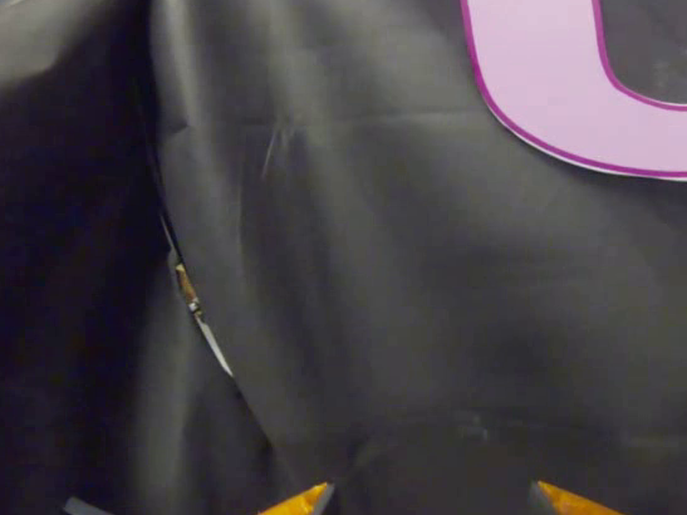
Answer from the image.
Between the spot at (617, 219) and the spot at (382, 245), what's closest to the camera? I'd say the spot at (617, 219).
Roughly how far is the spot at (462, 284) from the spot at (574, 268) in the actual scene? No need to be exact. Close to 8 cm.
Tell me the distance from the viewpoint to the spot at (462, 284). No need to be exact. The spot at (462, 284) sits about 28 cm away.
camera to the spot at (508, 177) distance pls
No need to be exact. It's roughly 25 cm from the lens.
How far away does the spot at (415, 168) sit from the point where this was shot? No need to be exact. Approximately 27 cm.
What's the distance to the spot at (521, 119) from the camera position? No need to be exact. Close to 23 cm.
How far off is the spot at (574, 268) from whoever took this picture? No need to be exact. It's roughly 25 cm from the lens.
